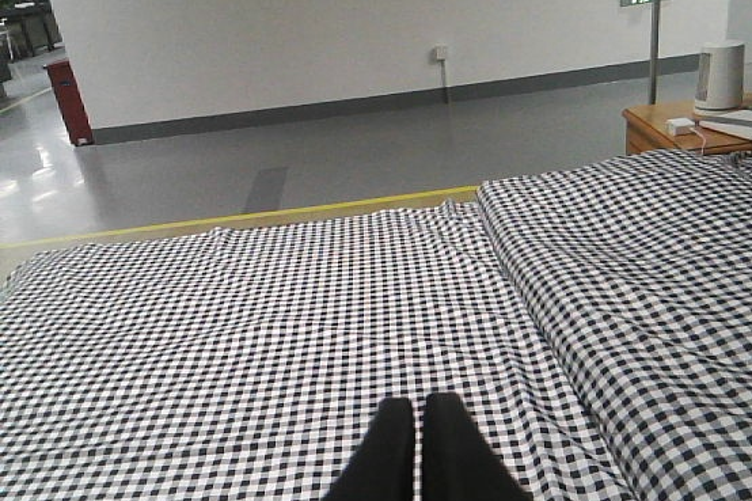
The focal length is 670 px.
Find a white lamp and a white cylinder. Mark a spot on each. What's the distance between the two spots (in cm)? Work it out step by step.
White lamp: at (749, 125), depth ≈ 171.0 cm
White cylinder: at (722, 59), depth ≈ 179.8 cm
Difference across the image ≈ 19.9 cm
Depth difference = 179.8 - 171.0 = 8.8 cm
Straight-line distance = √(difference across the image² + depth difference²) = √(19.9² + 8.8²) = 21.8 cm
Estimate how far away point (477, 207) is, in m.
1.43
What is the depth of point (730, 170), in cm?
124.7
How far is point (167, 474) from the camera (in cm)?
78.1
